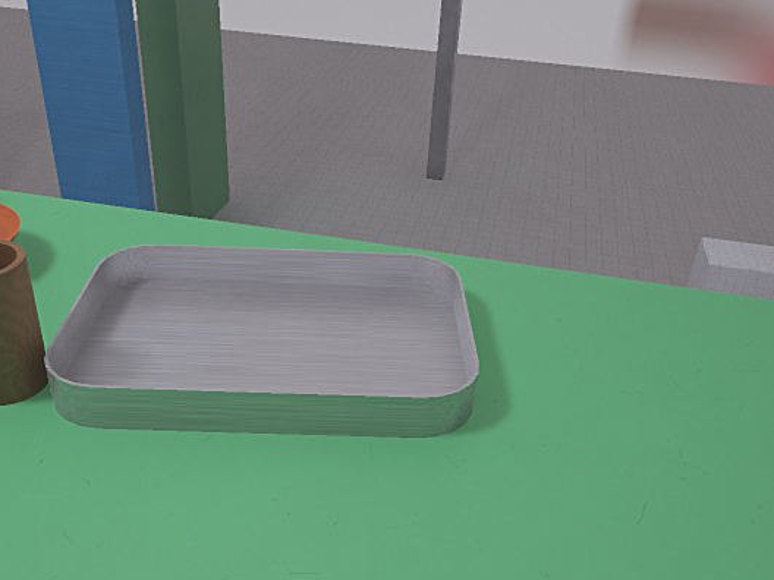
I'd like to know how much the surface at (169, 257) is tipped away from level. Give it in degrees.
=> About 90°.
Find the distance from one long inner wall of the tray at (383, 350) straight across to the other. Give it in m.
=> About 0.162 meters.
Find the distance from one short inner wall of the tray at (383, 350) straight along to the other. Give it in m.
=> About 0.239 meters.
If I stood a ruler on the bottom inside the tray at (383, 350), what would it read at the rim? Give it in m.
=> About 0.026 meters.
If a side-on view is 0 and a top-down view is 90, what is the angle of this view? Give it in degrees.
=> About 30°.
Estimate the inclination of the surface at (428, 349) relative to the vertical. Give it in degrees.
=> About 90°.
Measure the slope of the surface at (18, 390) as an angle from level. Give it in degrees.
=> About 89°.
